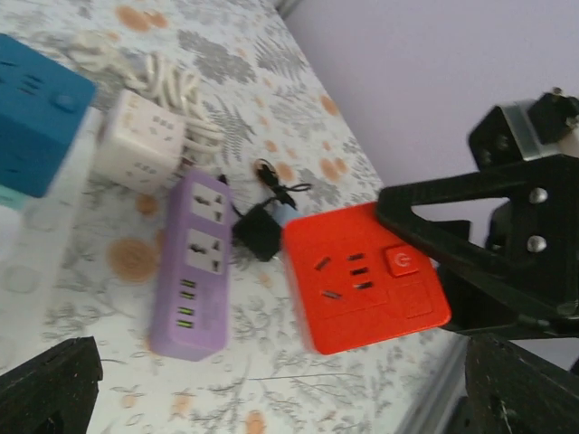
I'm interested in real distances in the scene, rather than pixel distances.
What is the Euclidean distance between pixel (x=222, y=224) and pixel (x=526, y=166)? Tell me briefly.
Answer: Roughly 24.1 centimetres in a straight line.
which of pixel (x=526, y=166) and pixel (x=336, y=400) does the camera see from farther away
Tell me briefly.
Answer: pixel (x=336, y=400)
Depth-wise, pixel (x=543, y=381) or pixel (x=264, y=366): which comes first? Answer in a sentence.
Answer: That would be pixel (x=543, y=381).
What depth does the camera see pixel (x=58, y=262) at? Tell me briefly.
Answer: Looks like 23.6 centimetres.
